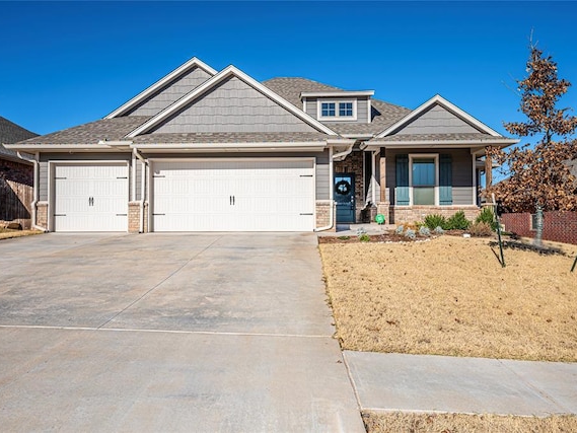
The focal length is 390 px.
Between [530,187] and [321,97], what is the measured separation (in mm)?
11810

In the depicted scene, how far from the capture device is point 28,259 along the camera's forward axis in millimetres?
8917

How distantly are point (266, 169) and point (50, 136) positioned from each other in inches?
335

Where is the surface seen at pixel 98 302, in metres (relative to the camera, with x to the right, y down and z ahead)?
(-2.82, 1.28, 5.81)

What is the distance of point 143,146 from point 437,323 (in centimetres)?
1096

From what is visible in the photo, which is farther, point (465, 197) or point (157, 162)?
point (465, 197)

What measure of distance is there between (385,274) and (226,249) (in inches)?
167

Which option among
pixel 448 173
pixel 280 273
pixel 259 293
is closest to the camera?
pixel 259 293

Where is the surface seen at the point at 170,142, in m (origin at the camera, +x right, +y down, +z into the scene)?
(-3.87, -2.44, 12.82)

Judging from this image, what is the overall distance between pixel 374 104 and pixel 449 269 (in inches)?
579

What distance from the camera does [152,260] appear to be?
871 centimetres

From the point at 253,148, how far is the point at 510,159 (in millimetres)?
7574

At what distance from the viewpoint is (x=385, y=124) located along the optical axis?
59.3ft

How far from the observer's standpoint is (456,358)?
4.14 metres

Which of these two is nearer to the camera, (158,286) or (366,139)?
(158,286)

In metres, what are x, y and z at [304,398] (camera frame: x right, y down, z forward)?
(0.14, 1.50, 3.20)

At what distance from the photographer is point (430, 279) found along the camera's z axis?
7084 millimetres

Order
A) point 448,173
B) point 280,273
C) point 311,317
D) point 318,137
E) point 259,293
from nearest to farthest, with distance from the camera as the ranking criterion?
point 311,317
point 259,293
point 280,273
point 318,137
point 448,173

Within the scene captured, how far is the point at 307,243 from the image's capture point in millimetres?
10672

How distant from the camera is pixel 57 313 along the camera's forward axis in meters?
5.31

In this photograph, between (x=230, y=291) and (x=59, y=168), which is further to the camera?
(x=59, y=168)

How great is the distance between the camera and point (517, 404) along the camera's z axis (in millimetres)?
3176

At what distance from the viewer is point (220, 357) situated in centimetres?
401
